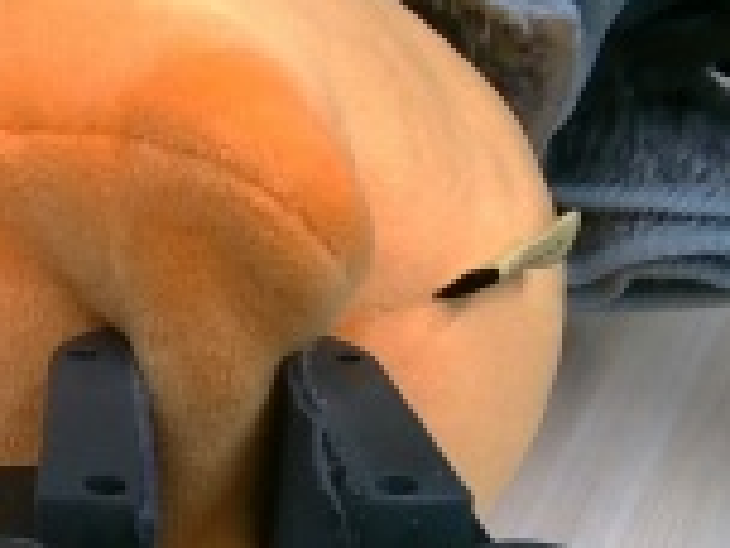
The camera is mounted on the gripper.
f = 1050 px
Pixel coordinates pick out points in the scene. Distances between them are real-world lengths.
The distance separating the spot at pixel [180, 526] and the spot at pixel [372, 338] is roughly 0.028 meters.
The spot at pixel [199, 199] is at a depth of 0.090 meters.
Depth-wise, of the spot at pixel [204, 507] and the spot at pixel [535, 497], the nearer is the spot at pixel [204, 507].
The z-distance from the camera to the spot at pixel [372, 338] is 0.111 meters.
